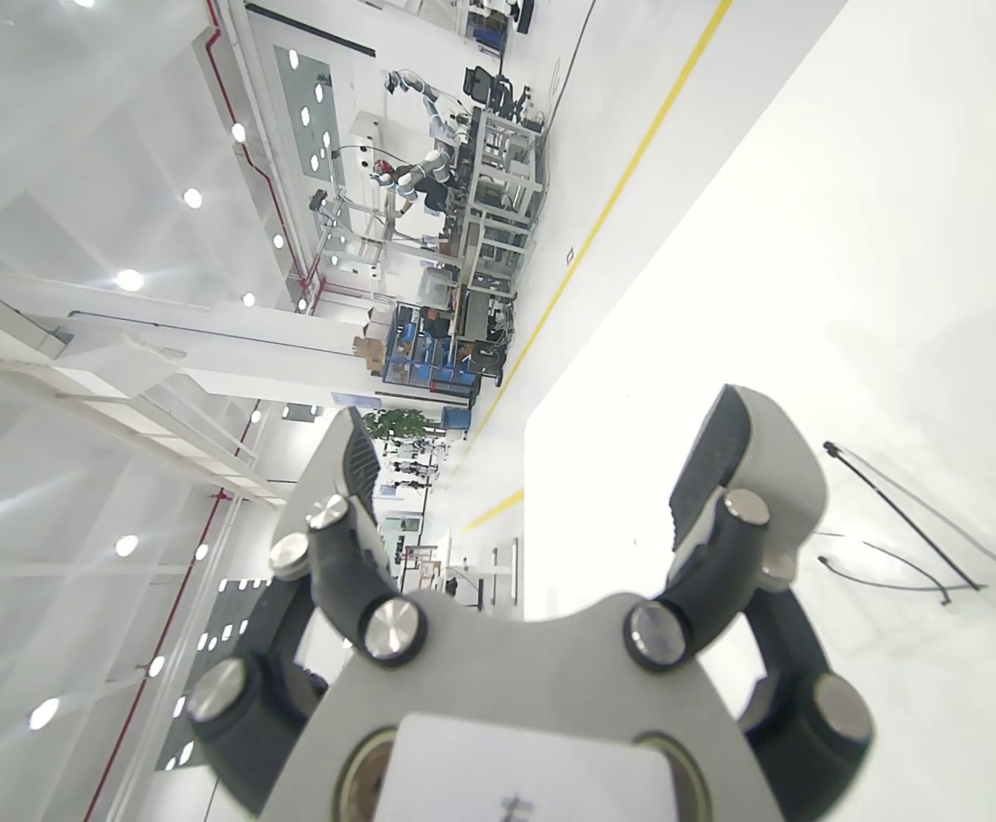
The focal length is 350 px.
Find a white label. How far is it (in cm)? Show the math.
Location: (451, 769)
Edge pixels: (388, 767), (669, 767)
Apparent span = 669 - 388 = 281 px
True span ≈ 3.5 cm
Distance = focal length × true span / apparent span = 350 × 3.5 / 281 = 4.4 cm
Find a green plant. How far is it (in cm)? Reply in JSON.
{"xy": [402, 423], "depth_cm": 574.3}
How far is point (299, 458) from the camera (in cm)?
653.0
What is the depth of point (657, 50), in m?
1.982
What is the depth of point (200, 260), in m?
5.084
